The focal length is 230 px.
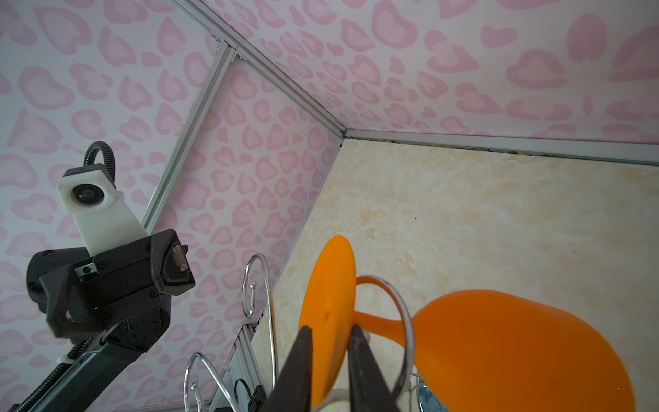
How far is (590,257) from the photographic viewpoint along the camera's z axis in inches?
11.07

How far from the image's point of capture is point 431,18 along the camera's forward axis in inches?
11.39

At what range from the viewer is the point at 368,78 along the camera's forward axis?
469 mm

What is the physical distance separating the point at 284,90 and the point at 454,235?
565 millimetres

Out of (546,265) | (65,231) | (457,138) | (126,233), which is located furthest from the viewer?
(65,231)

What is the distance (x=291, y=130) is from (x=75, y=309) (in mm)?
626

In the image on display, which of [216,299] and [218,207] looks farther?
[216,299]

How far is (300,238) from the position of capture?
747 mm

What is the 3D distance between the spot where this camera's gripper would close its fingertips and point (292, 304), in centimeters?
61.6

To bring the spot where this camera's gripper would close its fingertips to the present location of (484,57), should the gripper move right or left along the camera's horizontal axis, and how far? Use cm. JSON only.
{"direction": "right", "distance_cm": 20.5}

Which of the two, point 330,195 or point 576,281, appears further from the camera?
point 330,195

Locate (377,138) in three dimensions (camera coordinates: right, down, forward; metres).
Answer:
(0.141, -0.182, 0.655)

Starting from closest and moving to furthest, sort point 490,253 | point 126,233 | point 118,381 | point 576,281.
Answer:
point 126,233 → point 576,281 → point 490,253 → point 118,381

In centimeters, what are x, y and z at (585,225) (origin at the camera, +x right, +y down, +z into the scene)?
(32.9, 2.2, 29.4)

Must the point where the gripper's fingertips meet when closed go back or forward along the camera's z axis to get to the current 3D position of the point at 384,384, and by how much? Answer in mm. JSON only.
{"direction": "back", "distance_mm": 29}

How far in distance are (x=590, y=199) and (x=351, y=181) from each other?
0.454m

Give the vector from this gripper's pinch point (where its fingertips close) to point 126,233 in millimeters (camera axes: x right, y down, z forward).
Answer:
(-212, -24, 149)

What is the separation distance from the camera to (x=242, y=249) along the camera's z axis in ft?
2.475

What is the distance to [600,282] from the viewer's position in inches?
10.60

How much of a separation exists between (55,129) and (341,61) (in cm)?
60.0

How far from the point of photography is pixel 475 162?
0.421 m

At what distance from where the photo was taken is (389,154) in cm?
58.3

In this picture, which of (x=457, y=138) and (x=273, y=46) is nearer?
(x=457, y=138)

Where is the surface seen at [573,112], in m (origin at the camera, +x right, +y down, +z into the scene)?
(0.326, -0.117, 0.305)

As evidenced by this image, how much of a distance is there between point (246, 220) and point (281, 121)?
0.313 meters

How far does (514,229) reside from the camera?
345 millimetres

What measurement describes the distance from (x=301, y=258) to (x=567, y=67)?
640 millimetres
